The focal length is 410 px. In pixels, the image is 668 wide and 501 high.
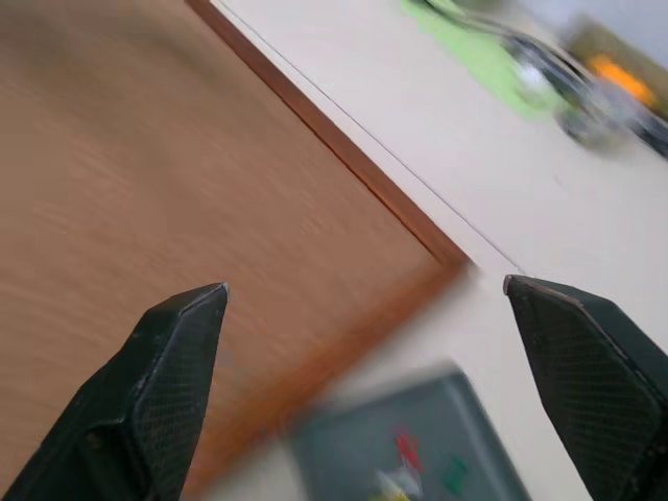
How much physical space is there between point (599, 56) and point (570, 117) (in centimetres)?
19.0

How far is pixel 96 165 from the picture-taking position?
0.673ft

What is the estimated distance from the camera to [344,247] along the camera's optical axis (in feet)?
0.732

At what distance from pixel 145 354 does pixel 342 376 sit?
0.420ft

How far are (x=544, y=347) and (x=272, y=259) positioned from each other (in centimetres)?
14.1

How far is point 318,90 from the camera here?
1.068 ft

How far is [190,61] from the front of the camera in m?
0.276

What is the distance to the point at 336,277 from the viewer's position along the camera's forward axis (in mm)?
211

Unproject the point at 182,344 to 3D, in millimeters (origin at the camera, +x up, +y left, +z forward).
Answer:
(-17, 26, 73)

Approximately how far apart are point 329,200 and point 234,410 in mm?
127

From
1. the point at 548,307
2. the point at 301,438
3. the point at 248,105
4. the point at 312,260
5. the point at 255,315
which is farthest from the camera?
the point at 248,105

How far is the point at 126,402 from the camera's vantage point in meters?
0.058

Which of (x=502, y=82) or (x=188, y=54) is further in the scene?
(x=502, y=82)

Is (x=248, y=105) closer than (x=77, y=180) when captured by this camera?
No

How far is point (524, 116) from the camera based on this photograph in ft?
1.338

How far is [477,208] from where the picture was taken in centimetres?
29.7

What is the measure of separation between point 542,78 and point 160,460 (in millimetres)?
487

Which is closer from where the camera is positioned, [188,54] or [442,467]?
[442,467]

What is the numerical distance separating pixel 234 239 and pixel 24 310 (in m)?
0.090

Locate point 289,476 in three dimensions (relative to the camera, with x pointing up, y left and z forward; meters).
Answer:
(-0.088, 0.016, 0.159)

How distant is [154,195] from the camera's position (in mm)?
205

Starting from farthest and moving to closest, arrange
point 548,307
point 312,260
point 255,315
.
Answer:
point 312,260, point 255,315, point 548,307

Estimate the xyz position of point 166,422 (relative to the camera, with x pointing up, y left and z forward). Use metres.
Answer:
(-0.028, 0.027, 0.067)
